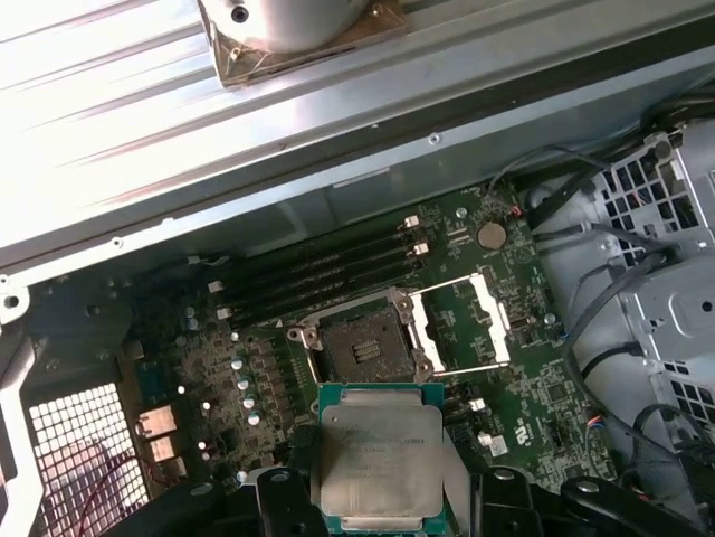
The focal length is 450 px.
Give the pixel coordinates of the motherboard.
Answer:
(526,392)

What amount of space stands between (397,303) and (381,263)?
0.032m

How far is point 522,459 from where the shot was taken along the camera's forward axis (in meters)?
0.316

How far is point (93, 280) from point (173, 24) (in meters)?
0.250

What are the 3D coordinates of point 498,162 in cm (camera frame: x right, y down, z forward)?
(9.5, -7.3, 29.2)

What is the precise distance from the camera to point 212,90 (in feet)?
1.201

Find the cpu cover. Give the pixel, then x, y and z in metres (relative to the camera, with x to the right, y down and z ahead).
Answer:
(469, 326), at (0.084, 0.038, 0.323)

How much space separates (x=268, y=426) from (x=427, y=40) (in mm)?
328

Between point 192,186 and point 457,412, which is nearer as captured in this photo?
point 192,186

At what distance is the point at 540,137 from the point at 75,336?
282 mm

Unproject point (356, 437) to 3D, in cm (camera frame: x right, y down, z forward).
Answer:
(0.1, 5.8, 15.6)

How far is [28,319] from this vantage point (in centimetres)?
19.7

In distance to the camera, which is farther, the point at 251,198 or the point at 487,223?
the point at 487,223

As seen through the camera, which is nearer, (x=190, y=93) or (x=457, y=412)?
(x=457, y=412)

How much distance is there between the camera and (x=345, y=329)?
0.322m

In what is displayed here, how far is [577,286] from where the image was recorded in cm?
33.5

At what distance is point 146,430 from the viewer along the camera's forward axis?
294 millimetres

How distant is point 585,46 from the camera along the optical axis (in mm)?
354

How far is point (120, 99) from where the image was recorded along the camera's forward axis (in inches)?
14.52
